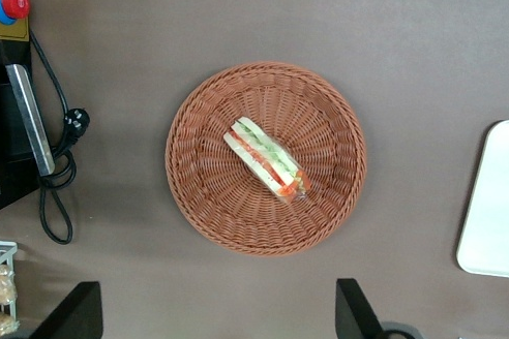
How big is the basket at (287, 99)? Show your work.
True span: about 29.2 cm
Edges: (166, 159), (365, 159)
Apparent span = 365 - 166 = 199 px
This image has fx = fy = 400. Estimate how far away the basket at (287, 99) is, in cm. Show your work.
Distance from the camera = focal length * true span / apparent span = 400 * 29.2 / 199 = 58.7 cm
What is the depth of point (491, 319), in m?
0.710
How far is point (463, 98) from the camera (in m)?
0.622
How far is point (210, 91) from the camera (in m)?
0.575
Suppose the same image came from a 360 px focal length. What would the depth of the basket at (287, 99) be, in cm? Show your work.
Distance from the camera = focal length * true span / apparent span = 360 * 29.2 / 199 = 52.8 cm
